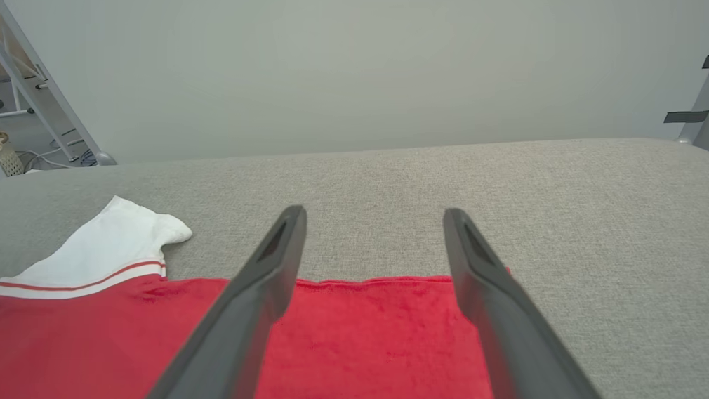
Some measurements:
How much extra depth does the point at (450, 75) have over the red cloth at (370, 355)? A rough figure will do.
0.33 metres
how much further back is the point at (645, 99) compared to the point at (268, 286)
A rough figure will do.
0.44 metres
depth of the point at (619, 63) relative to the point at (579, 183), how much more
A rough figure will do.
0.17 metres
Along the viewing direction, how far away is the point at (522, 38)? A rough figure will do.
0.49 metres
